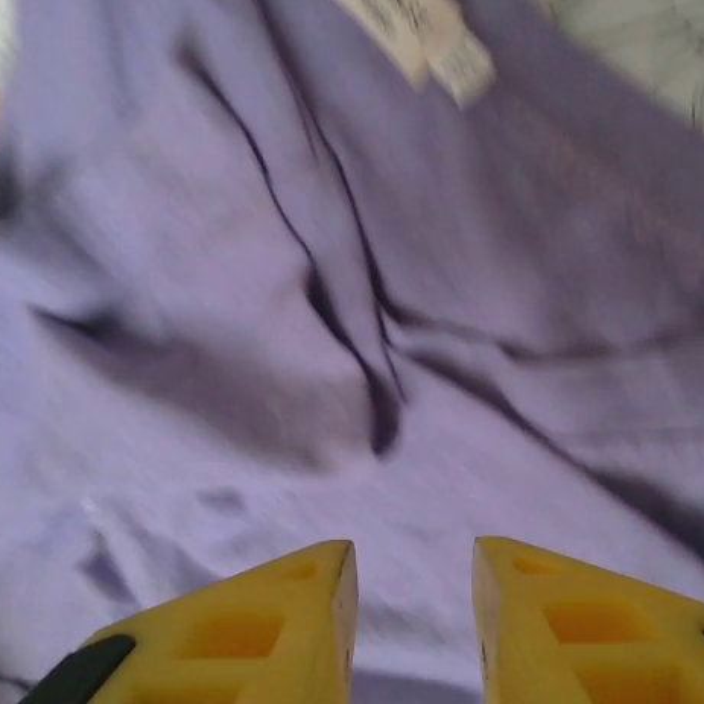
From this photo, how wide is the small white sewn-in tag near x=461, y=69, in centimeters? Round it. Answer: about 1 cm
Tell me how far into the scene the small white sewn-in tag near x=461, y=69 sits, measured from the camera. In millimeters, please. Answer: about 123 mm
